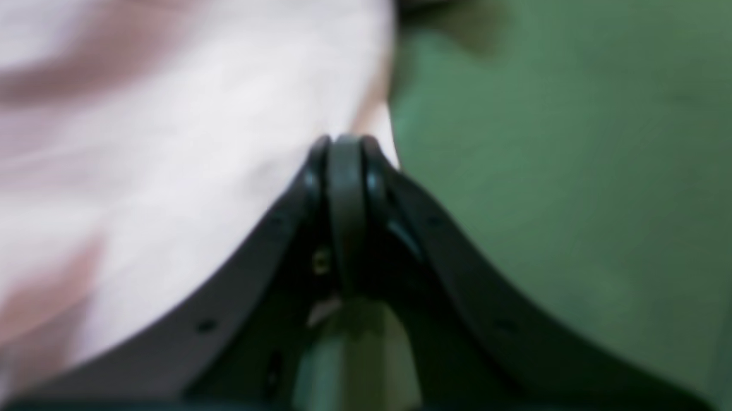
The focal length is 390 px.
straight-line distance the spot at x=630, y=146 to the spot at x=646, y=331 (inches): 2.3
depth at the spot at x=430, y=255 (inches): 2.9
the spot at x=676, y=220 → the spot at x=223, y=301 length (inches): 5.5
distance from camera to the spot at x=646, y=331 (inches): 4.9
